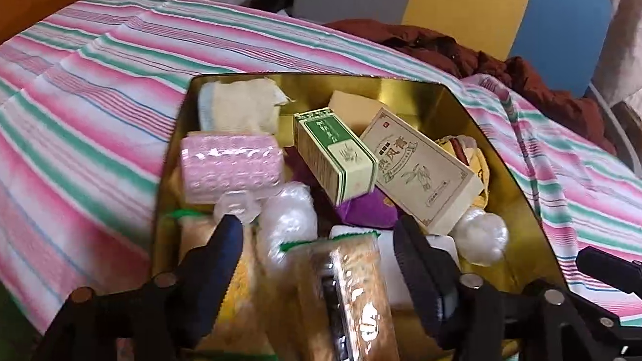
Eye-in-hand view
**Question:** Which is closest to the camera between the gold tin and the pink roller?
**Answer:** The pink roller.

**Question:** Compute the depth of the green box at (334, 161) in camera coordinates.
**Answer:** Roughly 192 mm.

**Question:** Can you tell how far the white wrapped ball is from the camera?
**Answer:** Roughly 199 mm.

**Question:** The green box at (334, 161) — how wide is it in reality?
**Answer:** Roughly 40 mm.

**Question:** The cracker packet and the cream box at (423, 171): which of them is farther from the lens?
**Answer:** The cream box.

